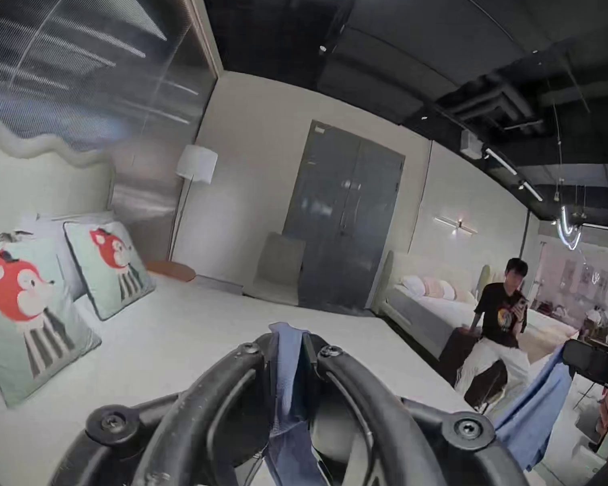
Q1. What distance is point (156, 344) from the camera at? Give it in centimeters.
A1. 63.6

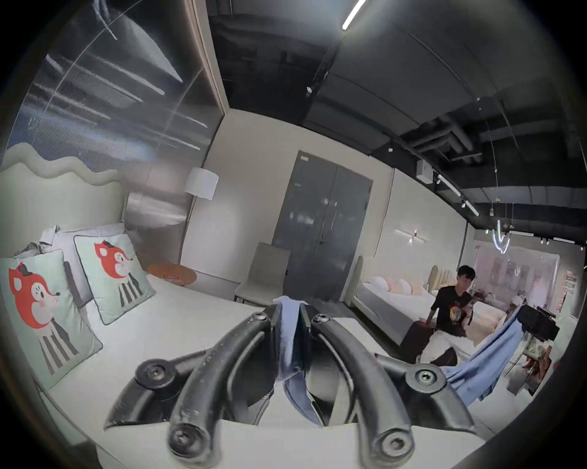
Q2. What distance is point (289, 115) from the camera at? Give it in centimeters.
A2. 250.6

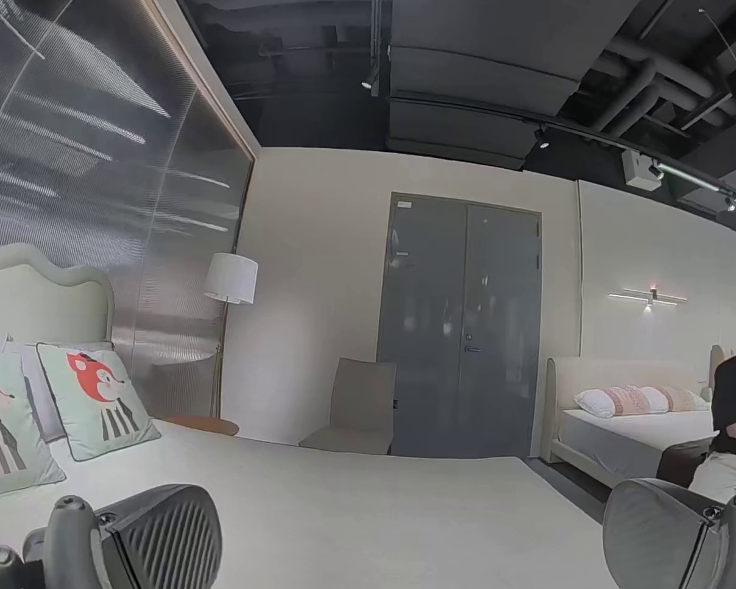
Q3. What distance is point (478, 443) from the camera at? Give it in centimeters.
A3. 273.2

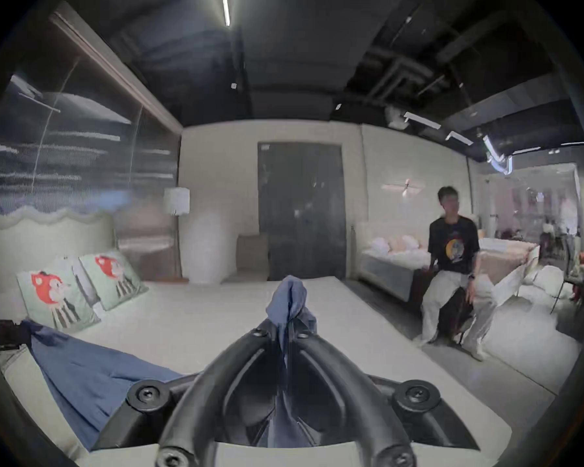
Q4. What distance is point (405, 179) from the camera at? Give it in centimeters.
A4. 313.0

